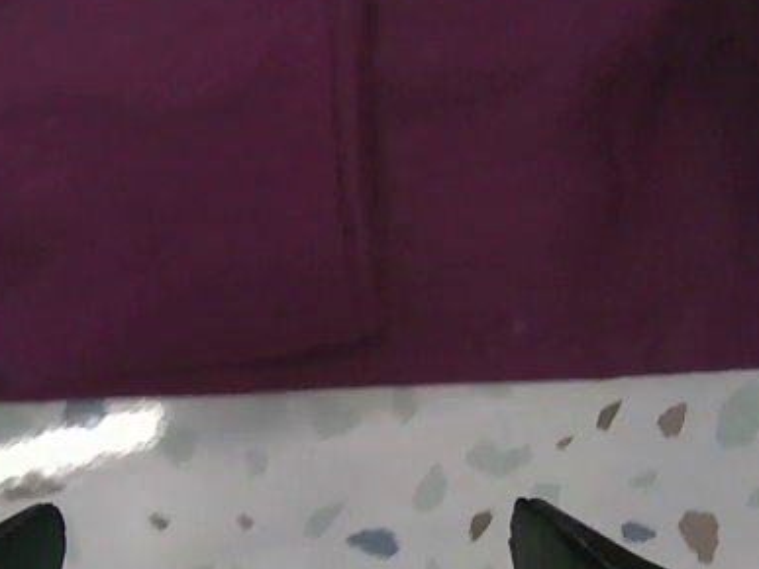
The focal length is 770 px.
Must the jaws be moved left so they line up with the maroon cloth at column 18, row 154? yep
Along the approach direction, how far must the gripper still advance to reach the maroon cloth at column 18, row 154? roughly 73 millimetres
